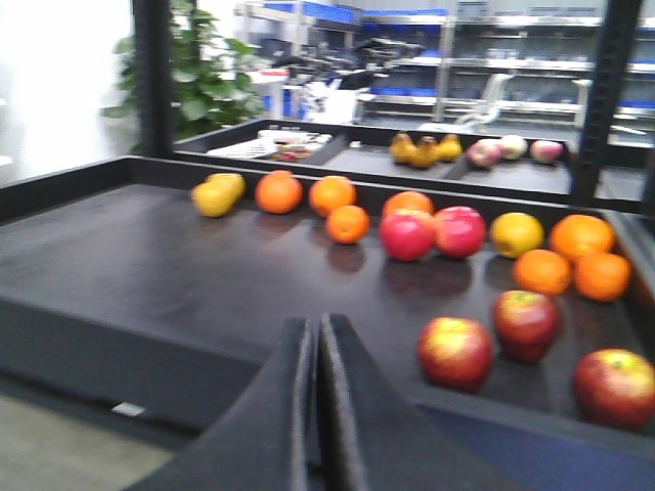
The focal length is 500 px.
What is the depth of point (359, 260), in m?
0.895
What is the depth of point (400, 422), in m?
0.078
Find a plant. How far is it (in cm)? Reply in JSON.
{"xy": [215, 96], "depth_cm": 257.4}
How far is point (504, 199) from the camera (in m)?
1.047
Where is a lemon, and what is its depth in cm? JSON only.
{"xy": [517, 232], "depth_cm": 88.8}
